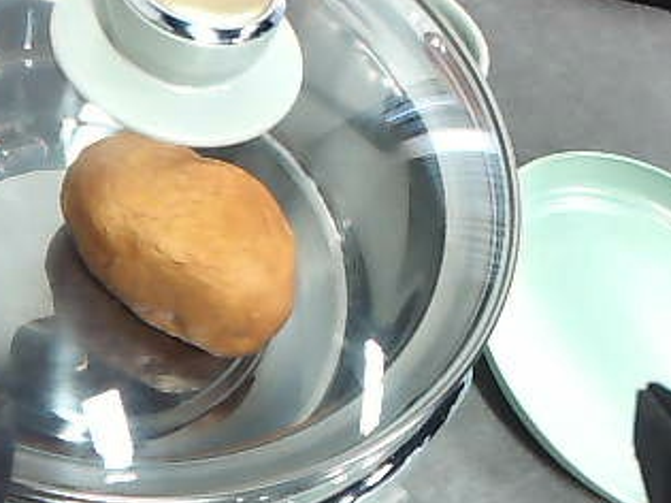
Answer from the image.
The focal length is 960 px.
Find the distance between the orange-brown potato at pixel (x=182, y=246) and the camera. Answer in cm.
~31.8 cm
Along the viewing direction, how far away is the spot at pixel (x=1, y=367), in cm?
~34.3 cm
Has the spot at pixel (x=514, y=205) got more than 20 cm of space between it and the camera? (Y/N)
Y
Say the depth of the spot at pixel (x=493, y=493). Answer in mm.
~427 mm
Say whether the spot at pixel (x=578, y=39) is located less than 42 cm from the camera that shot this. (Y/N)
N
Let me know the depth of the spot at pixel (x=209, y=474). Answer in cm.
~24.6 cm
